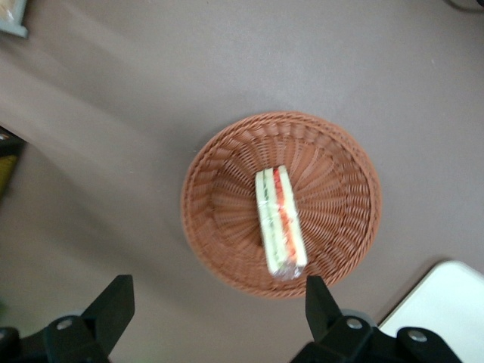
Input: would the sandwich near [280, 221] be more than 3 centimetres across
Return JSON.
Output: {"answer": true}
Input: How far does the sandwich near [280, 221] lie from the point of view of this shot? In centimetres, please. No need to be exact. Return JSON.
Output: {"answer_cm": 40}
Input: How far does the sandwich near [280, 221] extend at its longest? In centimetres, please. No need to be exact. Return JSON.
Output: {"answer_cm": 16}
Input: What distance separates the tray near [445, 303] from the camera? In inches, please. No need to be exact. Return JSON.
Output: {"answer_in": 21}
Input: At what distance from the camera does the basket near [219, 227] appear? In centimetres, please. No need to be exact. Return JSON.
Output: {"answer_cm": 49}
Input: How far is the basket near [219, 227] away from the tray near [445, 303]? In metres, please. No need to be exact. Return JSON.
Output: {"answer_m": 0.43}
